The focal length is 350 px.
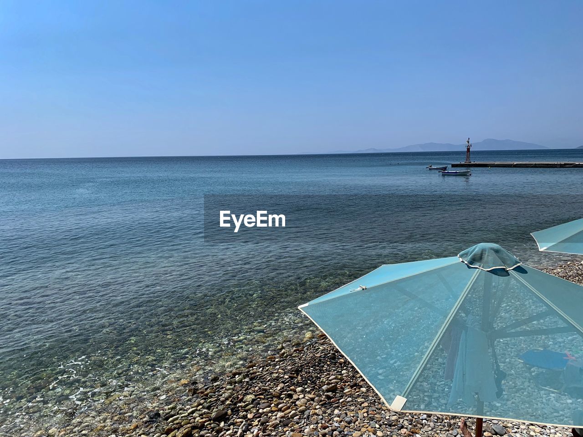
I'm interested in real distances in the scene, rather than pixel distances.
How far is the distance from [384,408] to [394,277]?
3.50 metres

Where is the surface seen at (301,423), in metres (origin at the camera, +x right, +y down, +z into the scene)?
(0.20, 3.96, 6.75)

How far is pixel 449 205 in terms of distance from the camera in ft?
117

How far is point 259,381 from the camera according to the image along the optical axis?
331 inches

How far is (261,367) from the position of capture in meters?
9.05

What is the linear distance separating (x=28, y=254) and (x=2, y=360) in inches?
520

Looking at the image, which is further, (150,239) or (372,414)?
(150,239)

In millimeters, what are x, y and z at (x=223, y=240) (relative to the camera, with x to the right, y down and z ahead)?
(-4466, 1459, 23031)

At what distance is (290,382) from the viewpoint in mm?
8234

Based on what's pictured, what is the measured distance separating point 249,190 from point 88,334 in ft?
155

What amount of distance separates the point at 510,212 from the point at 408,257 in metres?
17.9

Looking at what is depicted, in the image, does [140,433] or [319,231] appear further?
[319,231]

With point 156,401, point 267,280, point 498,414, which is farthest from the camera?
point 267,280

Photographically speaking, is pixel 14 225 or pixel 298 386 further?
pixel 14 225

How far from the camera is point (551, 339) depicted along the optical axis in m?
3.57

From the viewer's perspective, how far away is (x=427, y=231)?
78.3ft

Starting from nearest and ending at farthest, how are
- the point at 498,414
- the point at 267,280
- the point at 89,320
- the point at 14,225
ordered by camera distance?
the point at 498,414 → the point at 89,320 → the point at 267,280 → the point at 14,225

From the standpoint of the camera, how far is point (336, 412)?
6.89 metres

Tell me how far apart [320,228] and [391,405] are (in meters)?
22.5

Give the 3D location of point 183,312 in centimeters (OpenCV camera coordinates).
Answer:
(-391, 338, 1259)

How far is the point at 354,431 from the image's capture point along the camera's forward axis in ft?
20.5

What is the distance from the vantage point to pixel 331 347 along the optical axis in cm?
955

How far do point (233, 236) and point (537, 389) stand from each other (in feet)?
72.1
